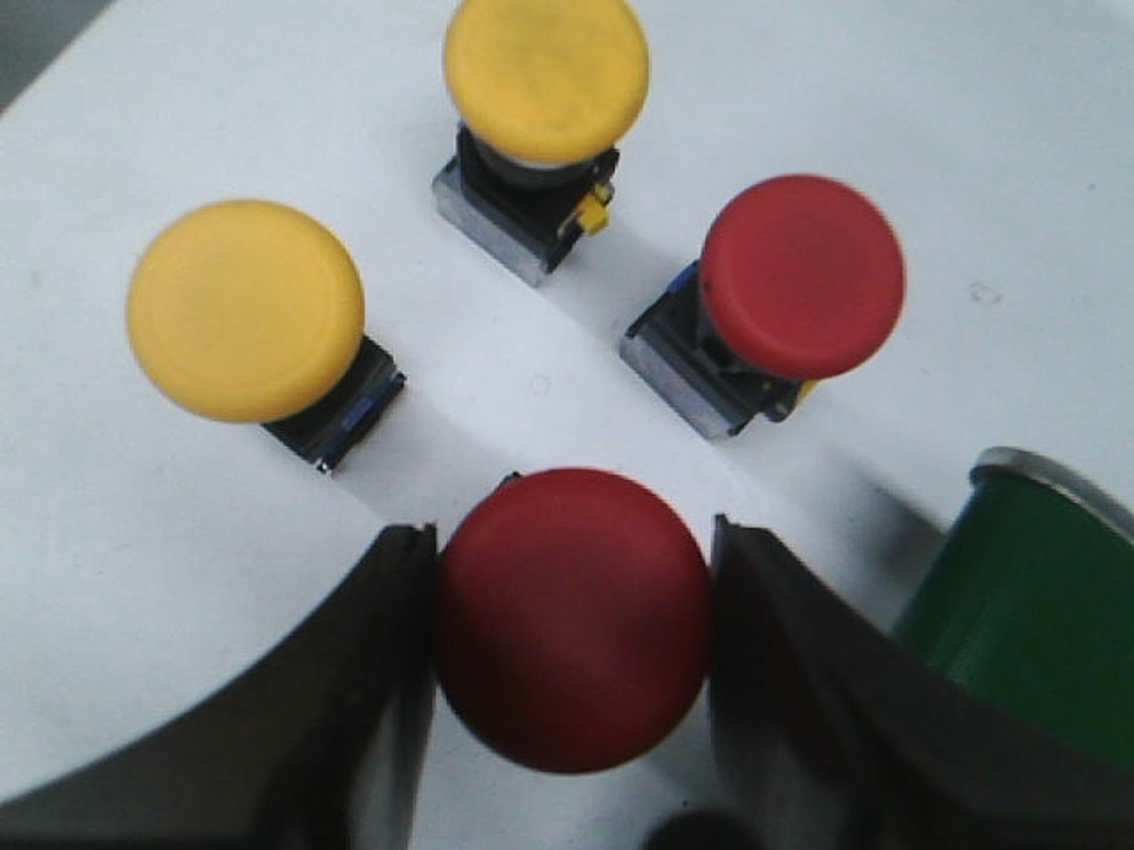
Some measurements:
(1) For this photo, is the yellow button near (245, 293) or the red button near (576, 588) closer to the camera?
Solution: That's the red button.
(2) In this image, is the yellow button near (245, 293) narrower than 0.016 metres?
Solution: Nope
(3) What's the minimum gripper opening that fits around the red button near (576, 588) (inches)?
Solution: Maybe 1.5 inches.
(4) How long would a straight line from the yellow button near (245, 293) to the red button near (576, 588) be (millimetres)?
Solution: About 75 millimetres, straight-line.
